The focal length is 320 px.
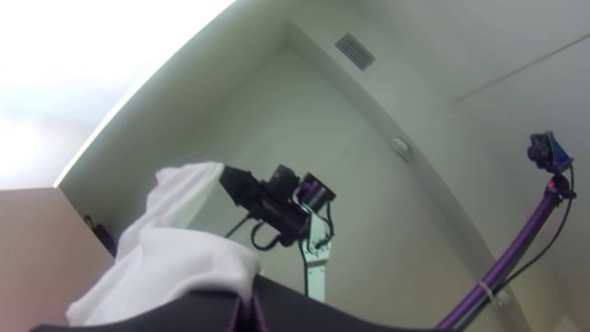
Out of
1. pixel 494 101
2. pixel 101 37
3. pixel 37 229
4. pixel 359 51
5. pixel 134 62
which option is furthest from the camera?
pixel 359 51

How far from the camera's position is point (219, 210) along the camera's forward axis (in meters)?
2.053

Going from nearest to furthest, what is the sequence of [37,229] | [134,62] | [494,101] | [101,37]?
[37,229], [101,37], [134,62], [494,101]

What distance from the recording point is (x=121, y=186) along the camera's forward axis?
70.00 inches

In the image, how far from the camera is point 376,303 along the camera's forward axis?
2089 millimetres

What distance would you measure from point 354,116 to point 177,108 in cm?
114.9

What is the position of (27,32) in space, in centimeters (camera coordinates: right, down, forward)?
(-65.6, -37.3, 54.8)

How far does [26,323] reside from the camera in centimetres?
39.6

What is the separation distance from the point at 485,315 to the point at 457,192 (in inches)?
44.88

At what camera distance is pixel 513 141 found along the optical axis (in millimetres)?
1487

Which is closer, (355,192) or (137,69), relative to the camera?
(137,69)

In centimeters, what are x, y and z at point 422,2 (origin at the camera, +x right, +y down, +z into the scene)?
(65.1, -80.9, 134.1)

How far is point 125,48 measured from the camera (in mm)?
952

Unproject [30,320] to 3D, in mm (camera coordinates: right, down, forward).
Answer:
(-515, 300, 413)

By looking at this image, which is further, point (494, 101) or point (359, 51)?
point (359, 51)

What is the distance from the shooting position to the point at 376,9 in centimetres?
166.6

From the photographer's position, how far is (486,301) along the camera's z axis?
11.32 inches

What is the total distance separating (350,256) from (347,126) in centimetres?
87.6

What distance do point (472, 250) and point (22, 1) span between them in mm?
2652

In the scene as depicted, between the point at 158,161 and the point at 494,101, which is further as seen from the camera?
the point at 158,161

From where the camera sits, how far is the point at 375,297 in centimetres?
209.0

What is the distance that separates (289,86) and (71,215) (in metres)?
1.619

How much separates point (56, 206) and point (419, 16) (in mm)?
1778
